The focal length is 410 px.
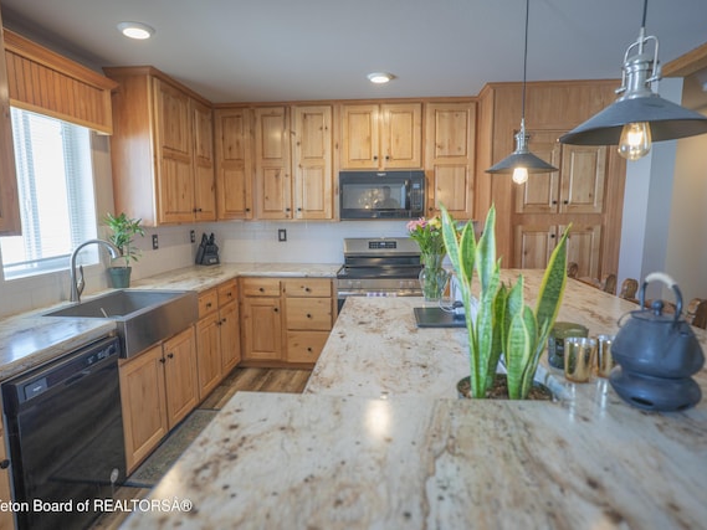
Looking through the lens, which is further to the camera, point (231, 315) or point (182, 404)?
point (231, 315)

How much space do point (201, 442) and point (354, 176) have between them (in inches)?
122

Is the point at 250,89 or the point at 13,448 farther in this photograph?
the point at 250,89

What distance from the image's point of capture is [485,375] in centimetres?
102

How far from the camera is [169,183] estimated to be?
2972 mm

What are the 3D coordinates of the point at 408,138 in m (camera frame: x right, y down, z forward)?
(0.47, -1.11, 3.63)

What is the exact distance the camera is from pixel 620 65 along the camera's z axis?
2.90m

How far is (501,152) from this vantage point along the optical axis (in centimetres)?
334

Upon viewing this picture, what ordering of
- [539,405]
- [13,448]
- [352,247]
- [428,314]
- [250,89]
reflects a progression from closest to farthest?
[539,405]
[13,448]
[428,314]
[250,89]
[352,247]

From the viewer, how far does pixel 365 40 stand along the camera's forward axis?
7.87 ft

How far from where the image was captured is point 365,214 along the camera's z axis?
371cm

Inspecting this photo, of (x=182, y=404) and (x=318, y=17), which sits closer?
(x=318, y=17)

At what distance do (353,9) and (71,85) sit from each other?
1607 millimetres

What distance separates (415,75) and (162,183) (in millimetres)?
1971

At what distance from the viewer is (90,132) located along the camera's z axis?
2.58 m

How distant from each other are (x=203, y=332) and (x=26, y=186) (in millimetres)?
1344

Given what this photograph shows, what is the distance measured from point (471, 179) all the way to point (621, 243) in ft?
4.20

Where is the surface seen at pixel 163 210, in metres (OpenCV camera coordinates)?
(-1.34, -0.39, 2.89)

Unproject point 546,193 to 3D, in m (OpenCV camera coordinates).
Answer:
(1.54, -0.58, 3.38)

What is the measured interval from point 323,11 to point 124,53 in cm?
133

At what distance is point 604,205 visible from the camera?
11.0 feet

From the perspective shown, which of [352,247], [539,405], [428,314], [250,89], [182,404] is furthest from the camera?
[352,247]

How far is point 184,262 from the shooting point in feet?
12.5
